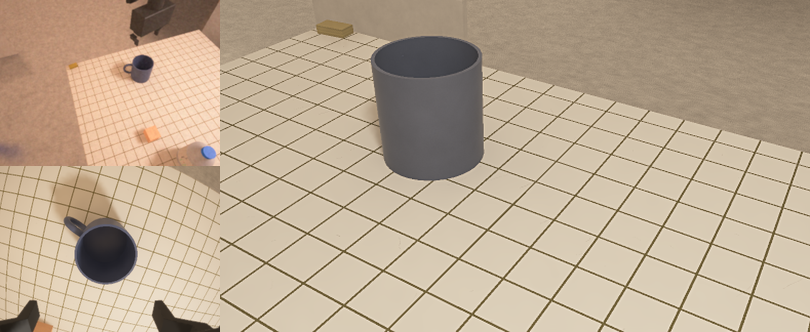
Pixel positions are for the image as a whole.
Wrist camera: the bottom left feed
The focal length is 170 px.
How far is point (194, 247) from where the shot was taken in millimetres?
332

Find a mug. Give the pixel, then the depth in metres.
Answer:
[103, 250], 0.321 metres

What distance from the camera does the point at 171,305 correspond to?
0.37 metres

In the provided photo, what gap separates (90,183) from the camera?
0.953 ft

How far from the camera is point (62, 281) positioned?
1.113 feet

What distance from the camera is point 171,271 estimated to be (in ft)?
1.13

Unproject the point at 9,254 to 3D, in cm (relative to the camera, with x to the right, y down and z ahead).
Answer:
(-21.4, 0.8, 31.7)

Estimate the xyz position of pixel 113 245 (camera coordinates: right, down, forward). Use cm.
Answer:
(0.5, -0.5, 32.0)

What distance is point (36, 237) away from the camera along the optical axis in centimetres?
31.1

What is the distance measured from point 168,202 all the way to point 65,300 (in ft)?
0.96

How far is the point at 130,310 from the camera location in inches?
14.41

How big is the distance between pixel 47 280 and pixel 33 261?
50mm

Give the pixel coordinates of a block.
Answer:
(42, 330)

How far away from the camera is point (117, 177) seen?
0.950 ft
